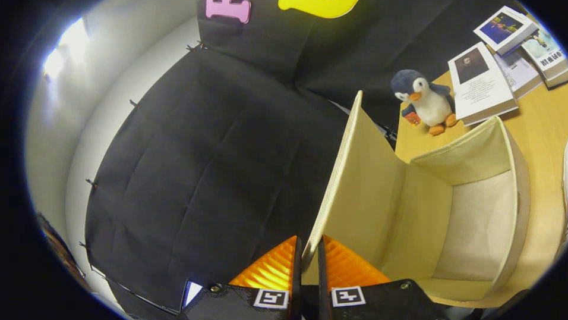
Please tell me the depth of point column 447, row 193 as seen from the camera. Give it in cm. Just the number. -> 28.5
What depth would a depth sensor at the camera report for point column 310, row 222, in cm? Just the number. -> 84.8
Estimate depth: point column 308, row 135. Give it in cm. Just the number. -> 95.7
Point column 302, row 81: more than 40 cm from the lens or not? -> yes
